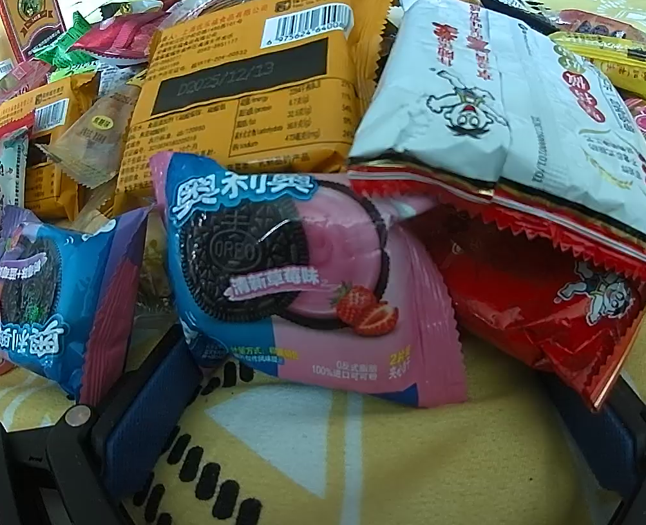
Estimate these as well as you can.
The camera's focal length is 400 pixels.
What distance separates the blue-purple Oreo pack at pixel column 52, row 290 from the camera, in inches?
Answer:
3.5 in
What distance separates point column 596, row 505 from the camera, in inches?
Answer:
2.4 in
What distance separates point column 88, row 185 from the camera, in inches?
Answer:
4.7 in
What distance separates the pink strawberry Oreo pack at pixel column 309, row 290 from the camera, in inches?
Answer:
3.2 in
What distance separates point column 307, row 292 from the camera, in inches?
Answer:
3.2 in
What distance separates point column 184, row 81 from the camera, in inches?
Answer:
4.4 in
